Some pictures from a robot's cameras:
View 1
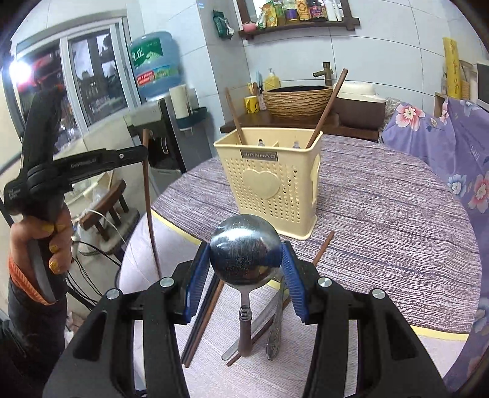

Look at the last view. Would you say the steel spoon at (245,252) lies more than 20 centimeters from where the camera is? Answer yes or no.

No

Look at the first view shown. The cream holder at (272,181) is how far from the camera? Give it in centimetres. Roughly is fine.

Around 25 centimeters.

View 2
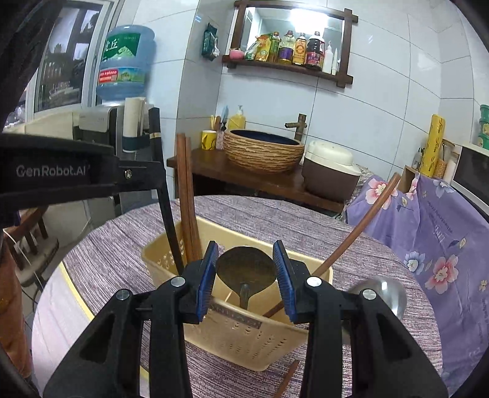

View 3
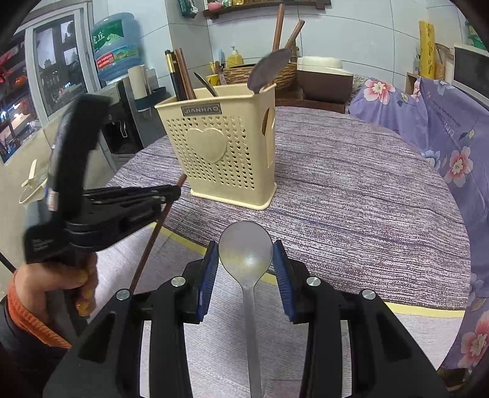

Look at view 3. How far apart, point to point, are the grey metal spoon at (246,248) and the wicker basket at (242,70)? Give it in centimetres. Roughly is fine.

They're about 81 centimeters apart.

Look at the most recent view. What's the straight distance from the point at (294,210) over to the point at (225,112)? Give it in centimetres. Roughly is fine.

About 16 centimeters apart.

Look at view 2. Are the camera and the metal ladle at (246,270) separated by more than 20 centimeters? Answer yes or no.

No

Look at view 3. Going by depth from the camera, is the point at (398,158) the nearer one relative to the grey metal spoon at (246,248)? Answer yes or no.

No

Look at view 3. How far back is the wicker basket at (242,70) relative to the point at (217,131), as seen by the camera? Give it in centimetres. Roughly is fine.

It's 49 centimeters deeper.

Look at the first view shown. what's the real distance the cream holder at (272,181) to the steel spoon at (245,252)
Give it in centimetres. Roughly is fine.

It's about 15 centimeters.

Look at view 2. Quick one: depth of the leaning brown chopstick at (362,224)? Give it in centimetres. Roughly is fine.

13 centimeters.

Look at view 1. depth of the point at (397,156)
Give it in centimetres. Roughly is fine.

The camera is 41 centimeters from the point at (397,156).

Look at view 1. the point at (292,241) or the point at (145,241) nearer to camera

The point at (292,241) is nearer the lens.

